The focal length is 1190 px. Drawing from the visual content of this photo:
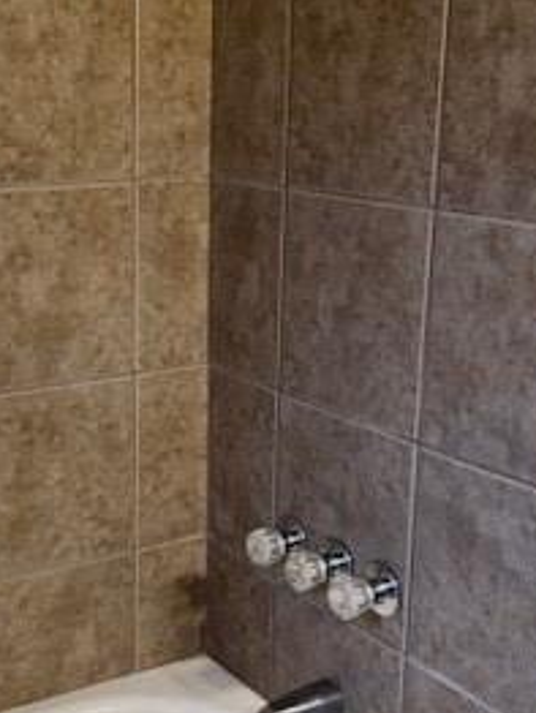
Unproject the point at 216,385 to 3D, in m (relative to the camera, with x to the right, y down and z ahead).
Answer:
(-0.08, 0.04, 1.86)

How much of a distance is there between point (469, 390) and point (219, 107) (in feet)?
2.06

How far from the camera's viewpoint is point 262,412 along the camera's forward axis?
1.76 meters

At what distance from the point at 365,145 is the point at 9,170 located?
48 cm

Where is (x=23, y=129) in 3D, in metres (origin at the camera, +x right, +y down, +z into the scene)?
(-0.33, -0.31, 1.61)

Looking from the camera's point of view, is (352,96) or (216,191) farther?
(216,191)

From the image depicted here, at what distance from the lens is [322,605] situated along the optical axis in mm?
1687

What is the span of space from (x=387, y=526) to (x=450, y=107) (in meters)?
0.52

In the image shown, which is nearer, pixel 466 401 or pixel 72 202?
pixel 466 401

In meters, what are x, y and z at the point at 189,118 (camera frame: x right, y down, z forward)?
(-0.12, -0.35, 1.78)

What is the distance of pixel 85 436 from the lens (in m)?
1.77

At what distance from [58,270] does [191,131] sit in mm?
295

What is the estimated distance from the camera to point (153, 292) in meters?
1.79

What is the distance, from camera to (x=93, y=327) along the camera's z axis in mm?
1741

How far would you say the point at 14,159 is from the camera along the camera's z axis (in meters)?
1.61

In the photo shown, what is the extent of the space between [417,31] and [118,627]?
1012 mm

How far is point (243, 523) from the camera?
6.05 feet

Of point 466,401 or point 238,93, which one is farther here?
point 238,93

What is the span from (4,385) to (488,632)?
2.41ft

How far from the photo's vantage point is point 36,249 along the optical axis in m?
1.66

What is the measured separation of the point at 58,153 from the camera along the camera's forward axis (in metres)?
1.65
